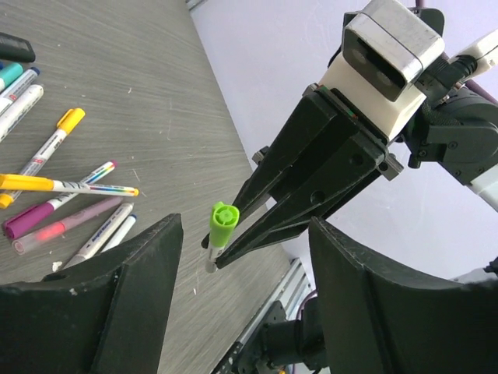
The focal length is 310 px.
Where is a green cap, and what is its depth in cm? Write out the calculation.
Pixel: (226, 214)
Opposite edges: (210, 223), (235, 226)
Size in the image = sqrt((235 - 210)^2 + (226 - 223)^2) = 25 px
Physical size: about 1.1 cm
Depth = focal length * physical size / size in the image = 310 * 1.1 / 25 = 13.6 cm
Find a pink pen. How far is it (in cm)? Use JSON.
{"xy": [25, 245], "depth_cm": 24.0}
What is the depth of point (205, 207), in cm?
49.8
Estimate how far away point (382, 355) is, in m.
0.065
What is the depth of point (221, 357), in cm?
40.3
